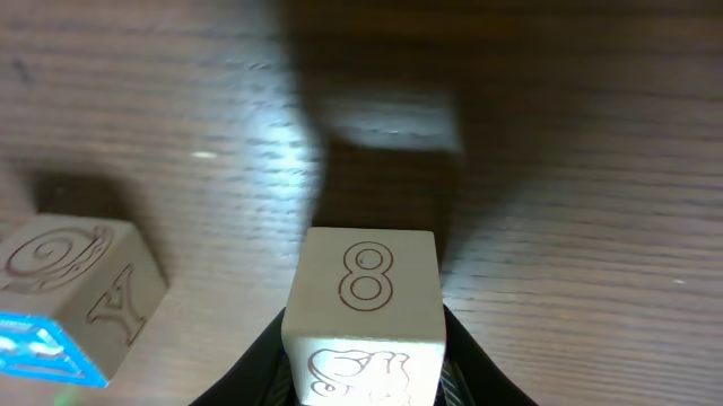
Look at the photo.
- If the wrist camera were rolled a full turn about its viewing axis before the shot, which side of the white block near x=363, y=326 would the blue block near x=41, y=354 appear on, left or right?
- left
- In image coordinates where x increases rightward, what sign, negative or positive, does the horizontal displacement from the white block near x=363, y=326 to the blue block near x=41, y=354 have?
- negative
